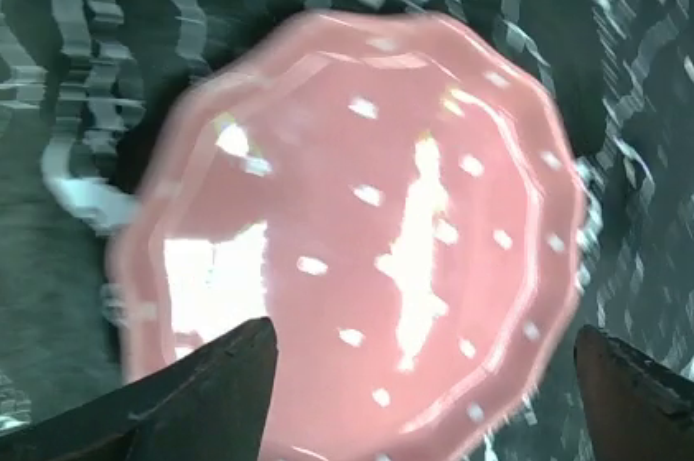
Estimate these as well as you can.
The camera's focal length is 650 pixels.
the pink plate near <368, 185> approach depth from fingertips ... 10.0 cm
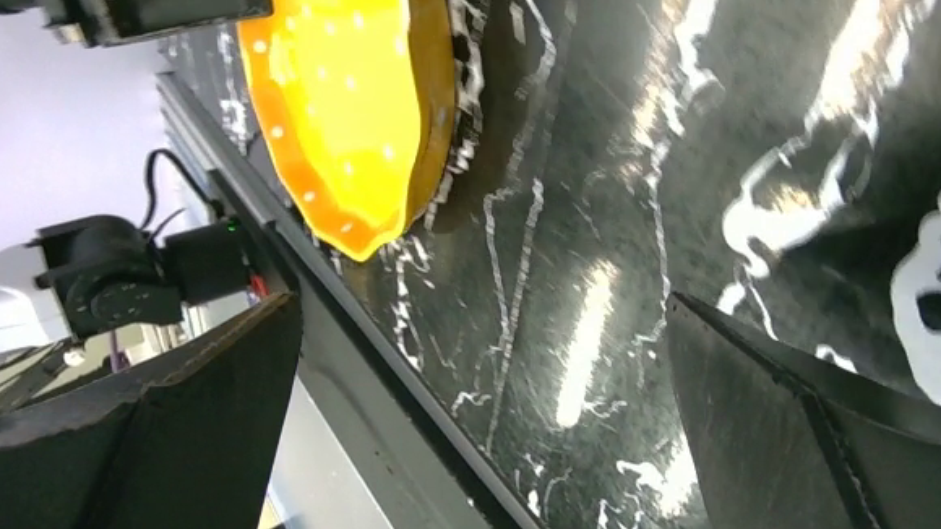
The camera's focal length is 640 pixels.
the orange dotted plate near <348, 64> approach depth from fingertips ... 17.1 cm
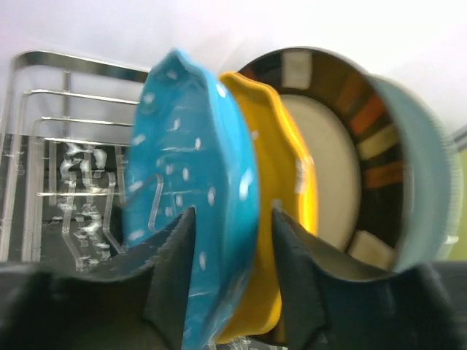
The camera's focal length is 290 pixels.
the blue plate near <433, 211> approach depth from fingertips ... 2.7 cm
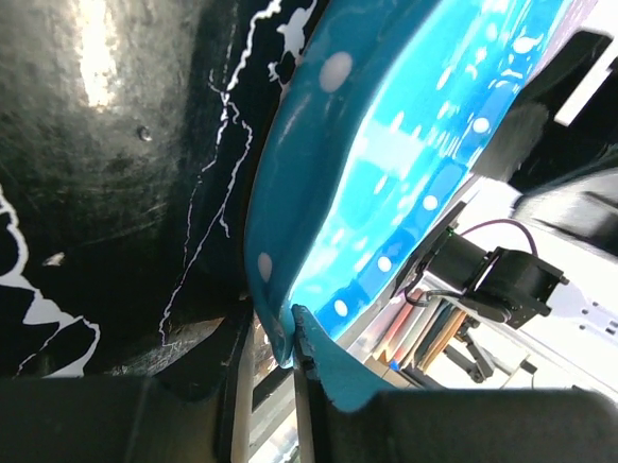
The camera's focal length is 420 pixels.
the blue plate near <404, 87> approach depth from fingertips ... 4.8 cm
